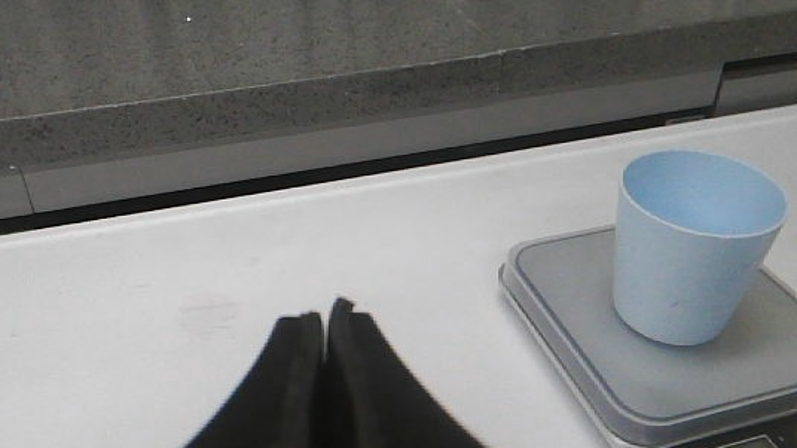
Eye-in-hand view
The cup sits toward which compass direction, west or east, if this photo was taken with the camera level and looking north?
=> East
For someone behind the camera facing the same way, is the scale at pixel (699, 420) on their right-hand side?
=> Yes
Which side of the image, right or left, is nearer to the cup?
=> Right
